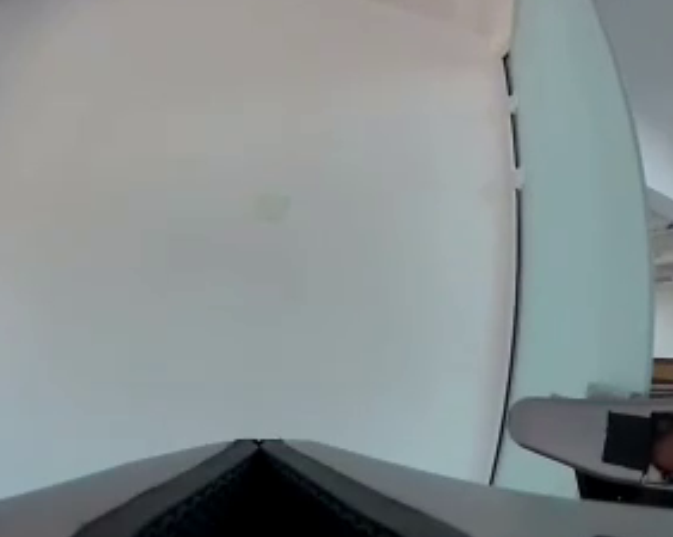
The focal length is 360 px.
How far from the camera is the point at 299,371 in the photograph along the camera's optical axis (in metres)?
1.10

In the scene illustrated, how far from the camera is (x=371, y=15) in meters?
1.36

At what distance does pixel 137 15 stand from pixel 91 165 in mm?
678

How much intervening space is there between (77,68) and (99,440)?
1.35 metres

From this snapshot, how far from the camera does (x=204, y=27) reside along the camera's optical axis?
1156mm

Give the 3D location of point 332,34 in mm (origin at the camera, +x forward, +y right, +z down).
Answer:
(1293, 22, -924)

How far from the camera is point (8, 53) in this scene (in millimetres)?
923

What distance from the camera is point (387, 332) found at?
1.20m

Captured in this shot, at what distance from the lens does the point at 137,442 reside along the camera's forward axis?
0.94 meters

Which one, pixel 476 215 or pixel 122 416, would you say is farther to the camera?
pixel 476 215

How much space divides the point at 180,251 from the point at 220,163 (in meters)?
0.33

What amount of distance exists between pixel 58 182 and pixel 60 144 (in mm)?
147

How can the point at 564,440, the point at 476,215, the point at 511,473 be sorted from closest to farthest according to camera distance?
the point at 564,440 → the point at 511,473 → the point at 476,215

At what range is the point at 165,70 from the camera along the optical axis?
1.10 m

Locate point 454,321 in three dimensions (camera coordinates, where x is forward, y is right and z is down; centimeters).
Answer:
(126.8, 41.4, 18.1)

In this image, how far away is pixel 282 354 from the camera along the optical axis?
109.5cm

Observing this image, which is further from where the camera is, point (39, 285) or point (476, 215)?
point (476, 215)
